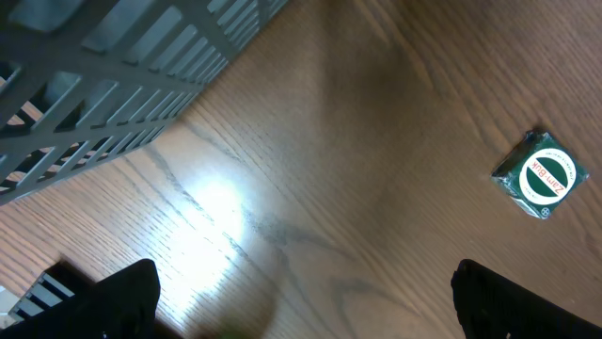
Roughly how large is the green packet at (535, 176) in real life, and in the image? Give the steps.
Actual size: about 6.6 cm
Edges: (513, 199), (563, 149)
Size in pixels = sqrt((563 - 513)^2 + (199 - 149)^2) = 71 px
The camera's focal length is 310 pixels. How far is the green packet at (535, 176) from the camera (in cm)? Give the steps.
Distance = focal length * actual size / size in pixels = 310 * 6.6 / 71 = 28.8 cm
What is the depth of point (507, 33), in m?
0.30
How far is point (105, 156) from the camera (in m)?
0.21
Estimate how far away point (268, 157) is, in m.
0.31
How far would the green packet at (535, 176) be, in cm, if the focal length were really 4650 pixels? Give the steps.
Distance = focal length * actual size / size in pixels = 4650 * 6.6 / 71 = 432.3 cm
